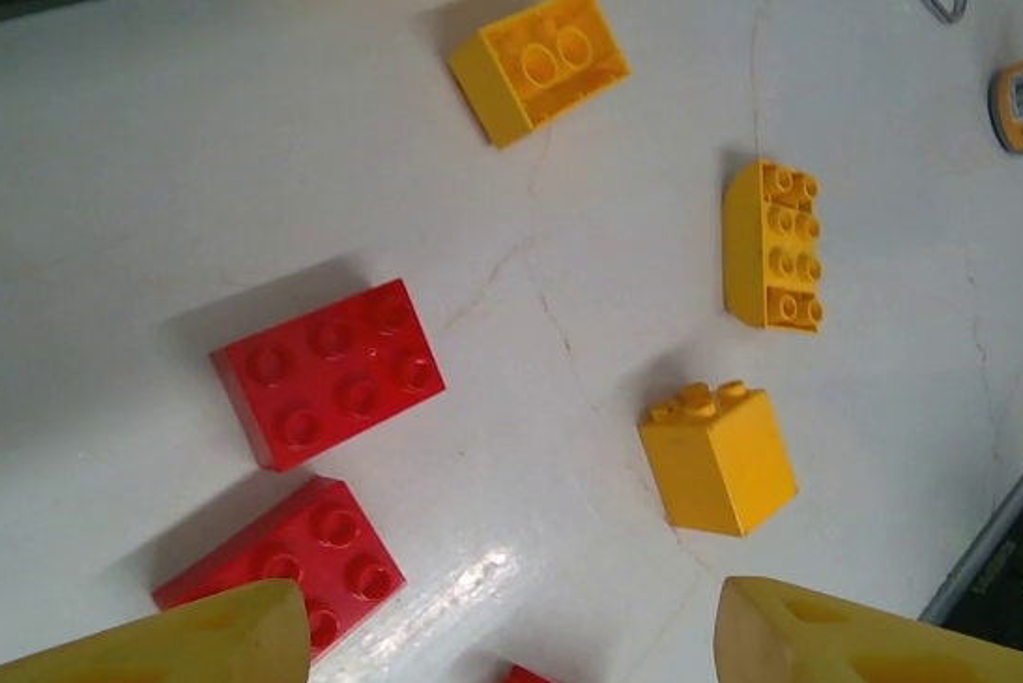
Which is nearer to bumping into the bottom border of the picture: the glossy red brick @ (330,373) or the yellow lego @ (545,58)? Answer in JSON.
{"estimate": "the glossy red brick"}
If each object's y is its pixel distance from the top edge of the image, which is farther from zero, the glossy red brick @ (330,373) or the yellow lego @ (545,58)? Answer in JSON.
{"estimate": "the glossy red brick"}
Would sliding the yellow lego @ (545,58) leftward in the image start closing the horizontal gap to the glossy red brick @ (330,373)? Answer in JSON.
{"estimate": "yes"}
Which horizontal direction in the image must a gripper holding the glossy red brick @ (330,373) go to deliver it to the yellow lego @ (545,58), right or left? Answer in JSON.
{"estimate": "right"}
